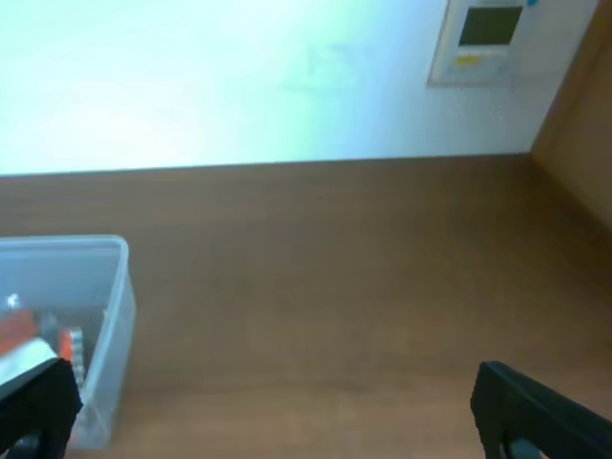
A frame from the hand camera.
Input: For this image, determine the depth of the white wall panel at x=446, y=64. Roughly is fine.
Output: roughly 640 mm
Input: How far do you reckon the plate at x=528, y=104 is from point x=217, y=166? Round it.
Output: plate not found
